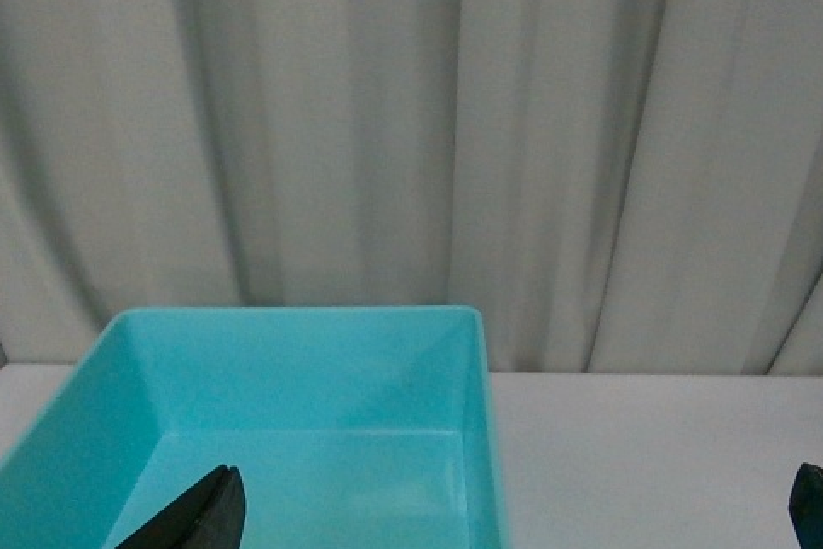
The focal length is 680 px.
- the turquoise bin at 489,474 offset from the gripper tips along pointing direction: 17.7 cm
